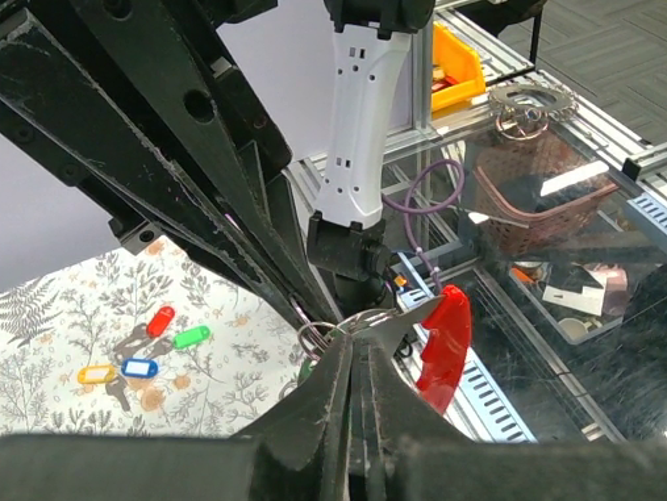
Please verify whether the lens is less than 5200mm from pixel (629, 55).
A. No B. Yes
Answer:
B
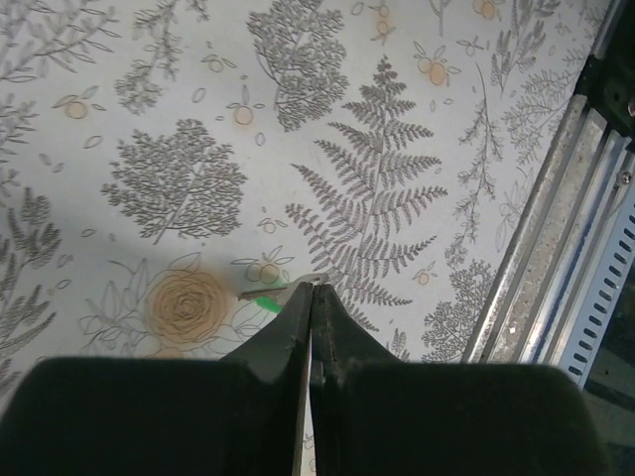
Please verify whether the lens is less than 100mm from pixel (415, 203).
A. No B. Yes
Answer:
A
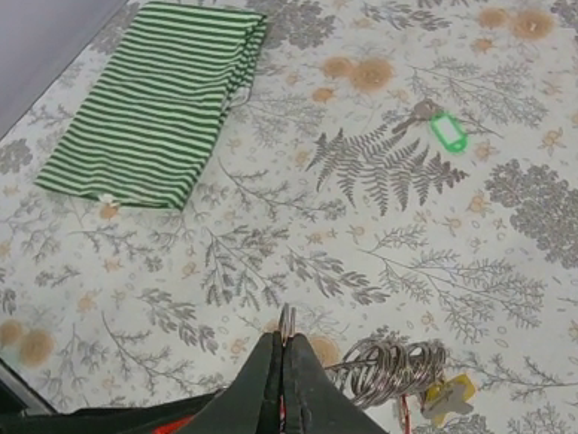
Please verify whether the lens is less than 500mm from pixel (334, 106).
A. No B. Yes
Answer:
A
